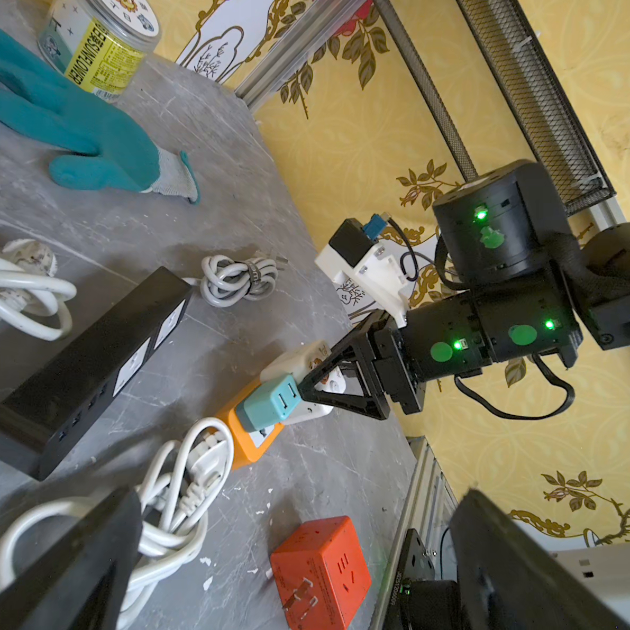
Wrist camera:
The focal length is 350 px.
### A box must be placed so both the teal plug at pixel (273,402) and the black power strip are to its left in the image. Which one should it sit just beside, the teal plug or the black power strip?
the teal plug

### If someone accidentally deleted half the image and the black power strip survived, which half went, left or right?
right

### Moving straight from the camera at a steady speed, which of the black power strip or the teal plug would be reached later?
the teal plug

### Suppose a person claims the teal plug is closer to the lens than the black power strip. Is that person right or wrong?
wrong

